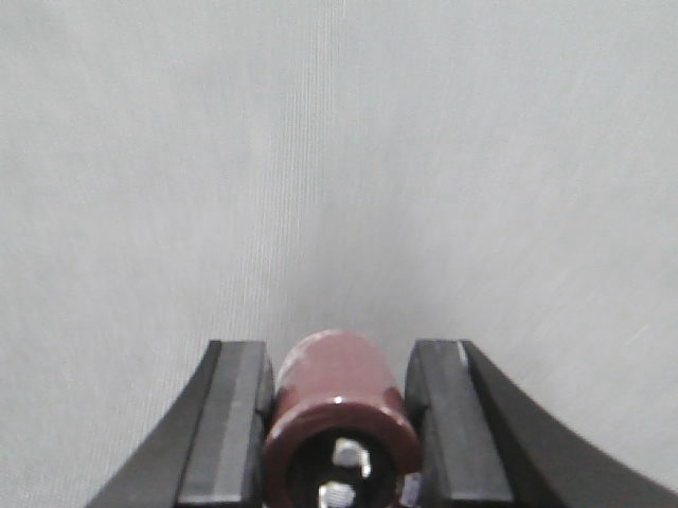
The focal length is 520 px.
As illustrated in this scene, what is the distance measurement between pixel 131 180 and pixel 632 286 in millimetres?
300

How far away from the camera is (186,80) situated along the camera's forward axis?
1.227 ft

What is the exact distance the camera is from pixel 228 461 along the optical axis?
78 millimetres

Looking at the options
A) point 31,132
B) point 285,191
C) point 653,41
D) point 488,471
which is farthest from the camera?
point 653,41

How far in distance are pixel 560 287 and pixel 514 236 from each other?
0.124ft

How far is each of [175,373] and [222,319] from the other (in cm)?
3.6

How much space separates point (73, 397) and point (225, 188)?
141 millimetres

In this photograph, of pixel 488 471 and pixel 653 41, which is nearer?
pixel 488 471

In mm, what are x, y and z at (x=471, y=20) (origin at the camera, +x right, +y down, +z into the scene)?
(102, -164, 400)

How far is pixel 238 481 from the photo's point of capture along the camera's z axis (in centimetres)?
7.4

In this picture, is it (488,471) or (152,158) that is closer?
(488,471)

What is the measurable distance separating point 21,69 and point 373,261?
29.5cm

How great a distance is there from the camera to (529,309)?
0.923 feet

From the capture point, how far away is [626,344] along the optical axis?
0.894 feet

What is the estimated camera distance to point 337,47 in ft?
1.274

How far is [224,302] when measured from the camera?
288mm

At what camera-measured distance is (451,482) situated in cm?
7.6

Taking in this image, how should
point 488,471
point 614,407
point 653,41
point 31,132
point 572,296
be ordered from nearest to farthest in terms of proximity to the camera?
1. point 488,471
2. point 614,407
3. point 572,296
4. point 31,132
5. point 653,41

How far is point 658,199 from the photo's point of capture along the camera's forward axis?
0.316 m

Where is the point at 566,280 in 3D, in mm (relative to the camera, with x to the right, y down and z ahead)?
(127, 25, 290)

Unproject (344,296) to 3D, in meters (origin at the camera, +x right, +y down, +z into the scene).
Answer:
(0.004, 0.033, 0.287)

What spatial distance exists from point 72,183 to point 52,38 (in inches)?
5.63
